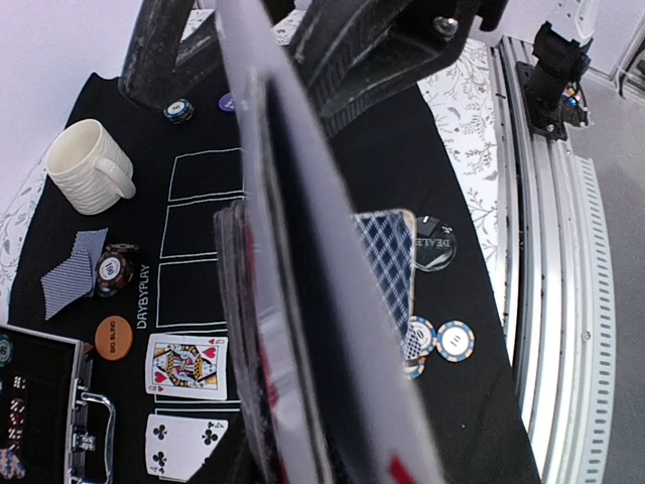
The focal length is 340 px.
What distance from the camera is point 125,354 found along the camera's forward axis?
299 mm

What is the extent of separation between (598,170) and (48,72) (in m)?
0.898

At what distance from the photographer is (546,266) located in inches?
13.13

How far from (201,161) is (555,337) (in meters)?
0.465

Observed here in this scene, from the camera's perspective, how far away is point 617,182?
39.1 cm

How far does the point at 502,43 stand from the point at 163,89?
739 millimetres

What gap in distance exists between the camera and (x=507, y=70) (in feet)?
1.695

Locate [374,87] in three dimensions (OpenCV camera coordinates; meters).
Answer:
(0.014, -0.040, 0.084)

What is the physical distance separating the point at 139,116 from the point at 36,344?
36.3 cm

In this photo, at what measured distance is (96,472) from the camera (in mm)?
237

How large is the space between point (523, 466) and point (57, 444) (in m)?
0.434

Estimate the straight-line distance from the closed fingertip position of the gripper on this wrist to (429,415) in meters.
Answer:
0.229

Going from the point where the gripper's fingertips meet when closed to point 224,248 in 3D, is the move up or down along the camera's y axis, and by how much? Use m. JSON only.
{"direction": "up", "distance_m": 0.050}

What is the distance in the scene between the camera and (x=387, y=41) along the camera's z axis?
8.9cm

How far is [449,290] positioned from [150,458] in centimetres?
33.6

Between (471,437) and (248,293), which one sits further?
(471,437)

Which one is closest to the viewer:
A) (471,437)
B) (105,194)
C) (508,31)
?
(471,437)

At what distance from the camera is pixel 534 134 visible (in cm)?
43.1

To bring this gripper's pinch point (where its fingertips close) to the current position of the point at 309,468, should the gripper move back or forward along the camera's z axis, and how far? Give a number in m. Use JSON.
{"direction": "back", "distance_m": 0.039}

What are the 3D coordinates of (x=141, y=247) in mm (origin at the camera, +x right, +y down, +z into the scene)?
(-204, 11, 357)

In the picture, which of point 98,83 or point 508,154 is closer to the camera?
point 508,154

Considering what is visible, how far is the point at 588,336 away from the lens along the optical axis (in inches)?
11.46

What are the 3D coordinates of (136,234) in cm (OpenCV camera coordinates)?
(-21.6, -0.4, 36.6)

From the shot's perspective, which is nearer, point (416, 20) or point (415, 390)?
point (416, 20)

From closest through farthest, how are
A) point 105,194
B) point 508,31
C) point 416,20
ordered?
point 416,20 → point 105,194 → point 508,31

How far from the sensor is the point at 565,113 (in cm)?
44.6

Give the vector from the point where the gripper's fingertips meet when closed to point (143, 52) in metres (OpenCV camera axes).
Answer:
(-0.045, -0.099, -0.023)
